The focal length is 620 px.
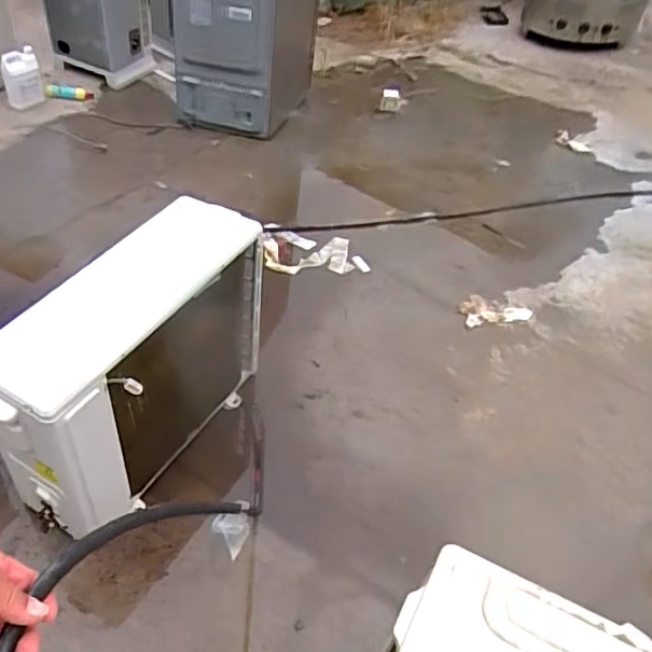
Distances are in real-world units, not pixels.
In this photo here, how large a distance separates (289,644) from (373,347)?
1012 millimetres

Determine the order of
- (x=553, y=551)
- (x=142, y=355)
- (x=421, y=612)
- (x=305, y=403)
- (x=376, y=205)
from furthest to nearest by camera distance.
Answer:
(x=376, y=205) → (x=305, y=403) → (x=553, y=551) → (x=142, y=355) → (x=421, y=612)

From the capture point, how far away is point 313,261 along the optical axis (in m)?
2.505

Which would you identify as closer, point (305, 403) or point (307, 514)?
point (307, 514)

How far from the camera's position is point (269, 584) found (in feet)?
4.777

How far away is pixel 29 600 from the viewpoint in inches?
16.27

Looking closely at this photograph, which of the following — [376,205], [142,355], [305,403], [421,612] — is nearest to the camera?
[421,612]

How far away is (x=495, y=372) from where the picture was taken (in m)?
2.095

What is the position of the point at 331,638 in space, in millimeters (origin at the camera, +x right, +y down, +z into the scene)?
(9, 722, 1388)

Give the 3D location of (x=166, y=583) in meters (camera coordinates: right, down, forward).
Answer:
(-0.389, 0.633, 1.416)

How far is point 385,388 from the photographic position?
198.0 cm

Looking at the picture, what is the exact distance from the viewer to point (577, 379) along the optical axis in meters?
2.184

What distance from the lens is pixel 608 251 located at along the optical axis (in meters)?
2.768

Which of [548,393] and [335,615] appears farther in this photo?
[548,393]

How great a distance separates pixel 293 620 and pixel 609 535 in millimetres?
853

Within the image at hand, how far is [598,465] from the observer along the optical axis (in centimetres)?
187.1

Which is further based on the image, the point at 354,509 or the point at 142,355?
the point at 354,509

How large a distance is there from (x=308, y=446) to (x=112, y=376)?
0.718m

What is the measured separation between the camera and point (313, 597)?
1.461 meters

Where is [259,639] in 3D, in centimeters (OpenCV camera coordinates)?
(-15.4, 72.3, 135.6)

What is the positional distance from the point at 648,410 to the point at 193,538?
1459 mm

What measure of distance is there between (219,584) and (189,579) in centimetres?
7.5

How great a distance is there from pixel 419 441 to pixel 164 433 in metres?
0.751
